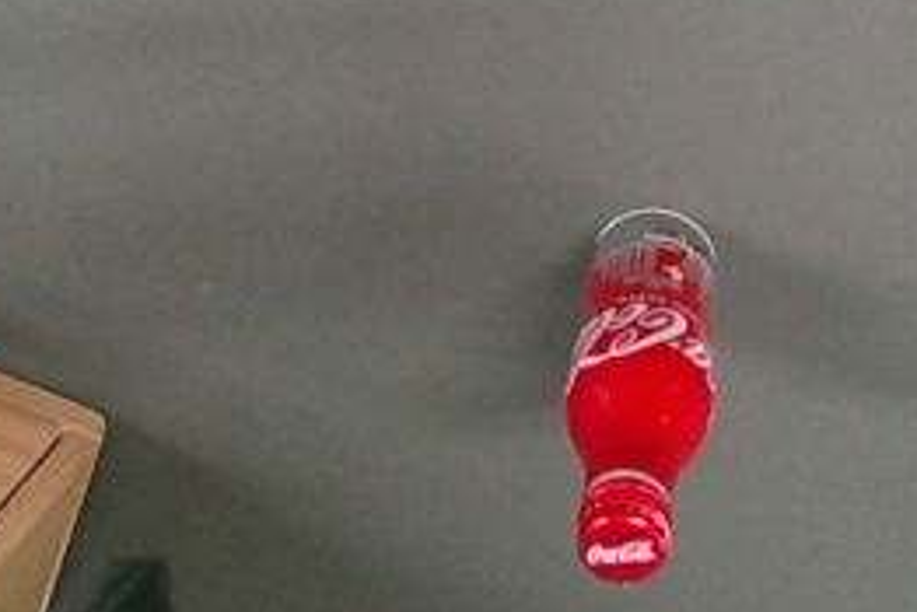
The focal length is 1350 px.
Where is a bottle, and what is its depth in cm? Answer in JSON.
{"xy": [642, 379], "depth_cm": 44.7}
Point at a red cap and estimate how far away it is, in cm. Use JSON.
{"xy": [628, 505], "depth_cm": 39.9}
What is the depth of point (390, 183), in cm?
56.1
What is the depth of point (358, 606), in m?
0.64
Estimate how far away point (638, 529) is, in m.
0.40
